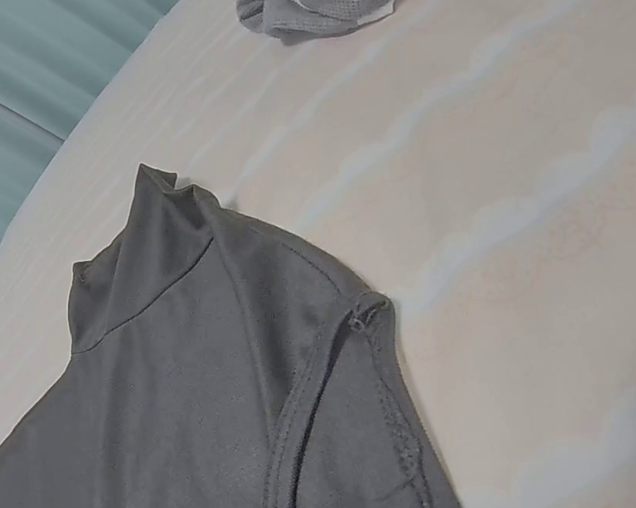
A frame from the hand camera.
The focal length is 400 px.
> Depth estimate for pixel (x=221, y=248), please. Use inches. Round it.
8
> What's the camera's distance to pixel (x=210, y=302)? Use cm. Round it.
21
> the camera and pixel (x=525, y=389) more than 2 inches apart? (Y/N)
Y.
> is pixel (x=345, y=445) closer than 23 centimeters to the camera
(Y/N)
Y.
